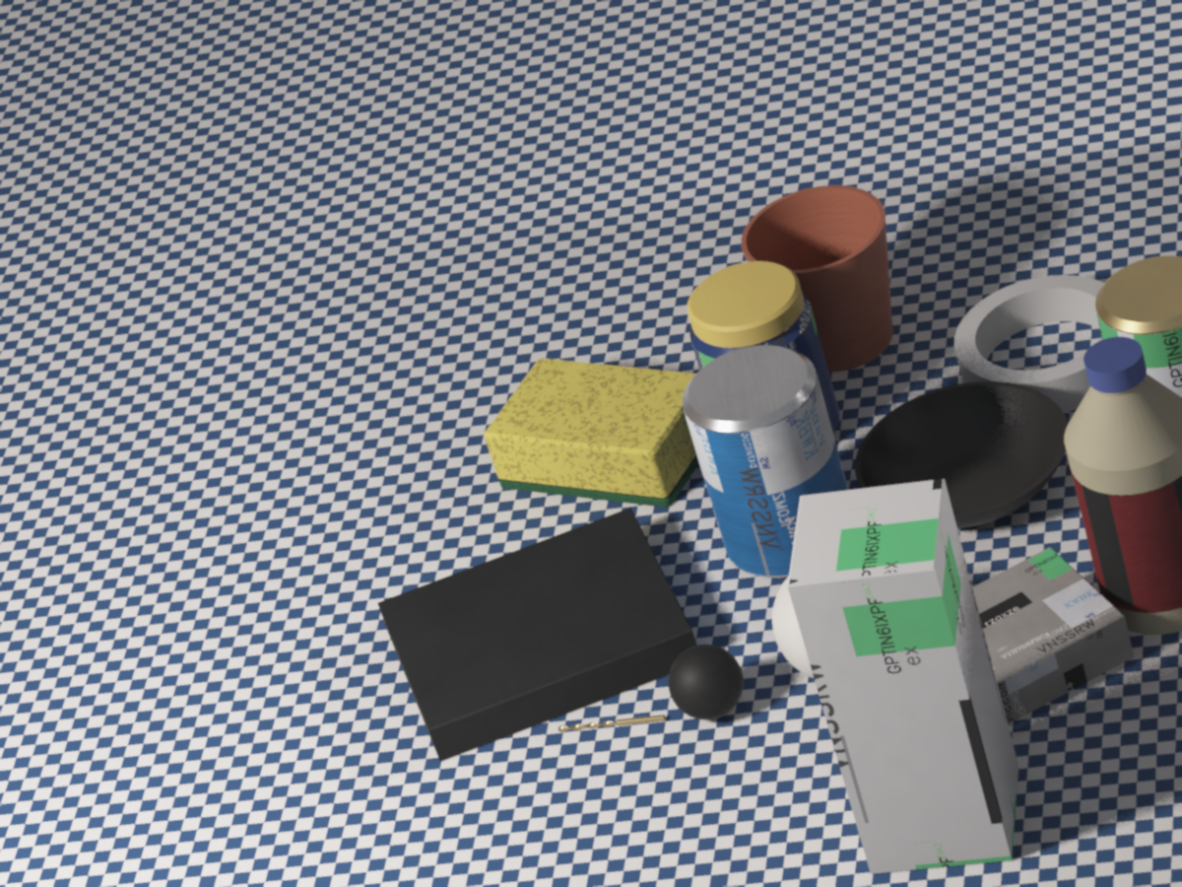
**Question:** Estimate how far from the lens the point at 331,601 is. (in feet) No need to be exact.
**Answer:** 8 feet

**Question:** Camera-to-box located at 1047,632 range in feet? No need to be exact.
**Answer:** 8 feet

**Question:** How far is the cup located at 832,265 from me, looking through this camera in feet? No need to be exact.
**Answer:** 8 feet

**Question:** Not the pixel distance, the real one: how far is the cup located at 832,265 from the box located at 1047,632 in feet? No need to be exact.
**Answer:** 1 foot

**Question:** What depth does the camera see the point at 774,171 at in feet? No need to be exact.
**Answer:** 9 feet

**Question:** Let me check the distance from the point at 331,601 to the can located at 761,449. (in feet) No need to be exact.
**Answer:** 1 foot

